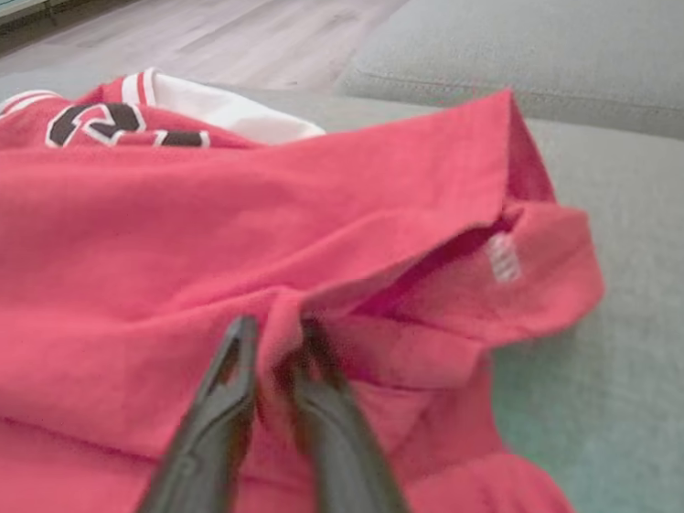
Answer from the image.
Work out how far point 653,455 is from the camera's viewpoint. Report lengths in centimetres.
11.9 cm
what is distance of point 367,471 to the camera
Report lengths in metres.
0.063 m
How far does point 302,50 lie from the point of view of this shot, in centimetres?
159.3 cm
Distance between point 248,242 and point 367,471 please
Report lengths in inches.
3.1 in
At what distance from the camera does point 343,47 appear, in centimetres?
160.5 cm
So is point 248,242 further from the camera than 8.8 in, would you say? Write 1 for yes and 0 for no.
0
